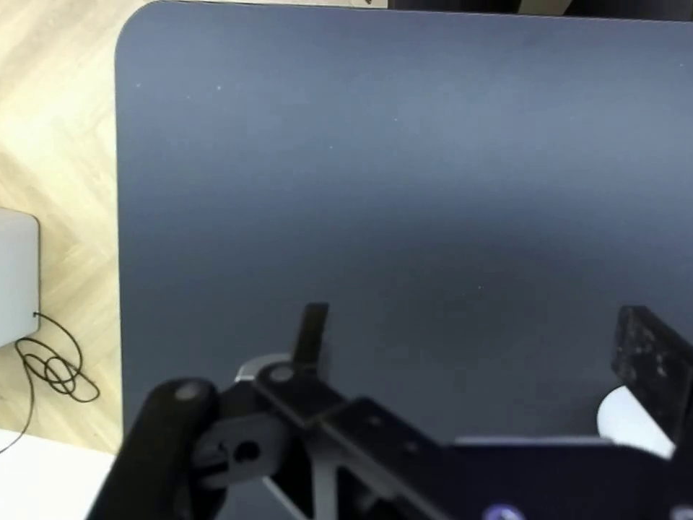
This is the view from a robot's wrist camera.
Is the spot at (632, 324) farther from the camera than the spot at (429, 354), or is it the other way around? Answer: The spot at (429, 354).
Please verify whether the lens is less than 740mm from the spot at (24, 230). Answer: No.
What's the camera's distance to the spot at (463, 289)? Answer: 471mm.
